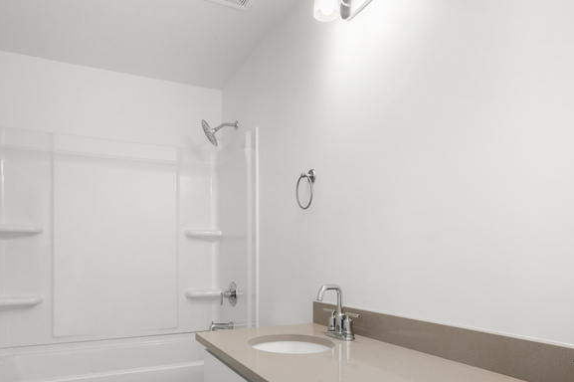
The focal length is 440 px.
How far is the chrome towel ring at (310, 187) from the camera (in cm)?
208.2
